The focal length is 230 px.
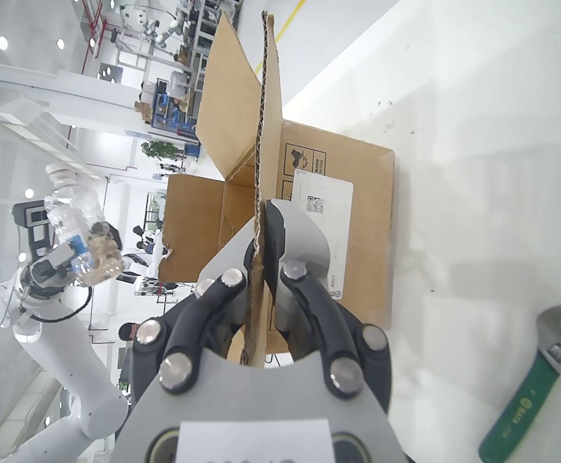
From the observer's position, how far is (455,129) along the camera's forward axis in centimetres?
23.2

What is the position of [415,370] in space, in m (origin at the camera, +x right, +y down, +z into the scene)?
(0.151, 0.155, 0.255)

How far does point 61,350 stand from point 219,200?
41.5 cm

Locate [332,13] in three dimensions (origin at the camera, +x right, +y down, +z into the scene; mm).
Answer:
(378, -1562, 1457)

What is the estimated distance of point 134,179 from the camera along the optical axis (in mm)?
6066

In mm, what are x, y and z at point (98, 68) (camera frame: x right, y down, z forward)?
(-4595, -4103, 4892)

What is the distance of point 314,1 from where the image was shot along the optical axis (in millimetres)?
1675

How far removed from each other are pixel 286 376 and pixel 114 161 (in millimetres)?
7671

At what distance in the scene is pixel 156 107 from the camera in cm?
458.6

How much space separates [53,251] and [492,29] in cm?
58.9

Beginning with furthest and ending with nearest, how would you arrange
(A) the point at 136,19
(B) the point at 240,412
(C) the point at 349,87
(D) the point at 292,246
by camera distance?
(A) the point at 136,19 → (C) the point at 349,87 → (D) the point at 292,246 → (B) the point at 240,412

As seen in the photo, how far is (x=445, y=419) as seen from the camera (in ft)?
0.728

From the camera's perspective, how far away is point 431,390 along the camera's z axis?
9.38 inches

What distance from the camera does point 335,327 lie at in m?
0.071

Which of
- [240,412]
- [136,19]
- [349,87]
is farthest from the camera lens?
[136,19]

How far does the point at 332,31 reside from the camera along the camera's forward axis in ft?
4.758

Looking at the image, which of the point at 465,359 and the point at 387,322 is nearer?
the point at 465,359

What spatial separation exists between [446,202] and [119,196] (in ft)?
24.516

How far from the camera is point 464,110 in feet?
0.729

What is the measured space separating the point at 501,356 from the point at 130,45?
7.364 meters

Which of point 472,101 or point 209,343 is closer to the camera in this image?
point 209,343

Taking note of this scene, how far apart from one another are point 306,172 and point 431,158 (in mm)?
163

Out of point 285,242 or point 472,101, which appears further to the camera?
point 472,101
